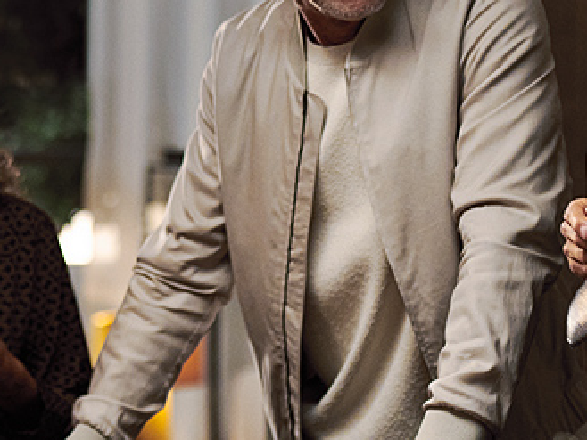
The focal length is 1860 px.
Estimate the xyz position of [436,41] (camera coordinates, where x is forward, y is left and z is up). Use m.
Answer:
(2.35, -0.18, 0.23)

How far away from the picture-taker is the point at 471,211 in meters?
2.24

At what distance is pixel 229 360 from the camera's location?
4963 millimetres

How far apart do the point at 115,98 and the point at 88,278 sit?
19.6 inches

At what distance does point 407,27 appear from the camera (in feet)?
7.80

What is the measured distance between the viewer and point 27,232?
9.13 feet

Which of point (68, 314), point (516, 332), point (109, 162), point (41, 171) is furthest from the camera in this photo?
point (41, 171)

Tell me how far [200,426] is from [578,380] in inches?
112

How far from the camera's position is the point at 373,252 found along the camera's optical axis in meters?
2.35

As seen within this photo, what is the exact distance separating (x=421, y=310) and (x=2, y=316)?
691mm

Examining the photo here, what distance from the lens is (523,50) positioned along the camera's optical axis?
2.30 m

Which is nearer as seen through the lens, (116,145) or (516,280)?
(516,280)

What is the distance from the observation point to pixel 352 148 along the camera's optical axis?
239 centimetres

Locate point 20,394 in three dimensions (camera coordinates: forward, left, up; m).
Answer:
(2.57, 0.38, -0.24)

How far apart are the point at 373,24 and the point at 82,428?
649mm

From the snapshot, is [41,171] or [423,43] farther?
[41,171]

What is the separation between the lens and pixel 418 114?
2339 mm

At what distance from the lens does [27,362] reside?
2745mm

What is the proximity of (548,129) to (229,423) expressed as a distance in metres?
2.89

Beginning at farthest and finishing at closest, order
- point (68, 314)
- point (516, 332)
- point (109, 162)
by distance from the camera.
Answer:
point (109, 162), point (68, 314), point (516, 332)

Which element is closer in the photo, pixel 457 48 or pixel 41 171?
pixel 457 48

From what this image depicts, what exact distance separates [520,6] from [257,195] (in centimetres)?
42

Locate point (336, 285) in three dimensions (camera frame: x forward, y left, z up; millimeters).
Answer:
(2369, -54, -84)
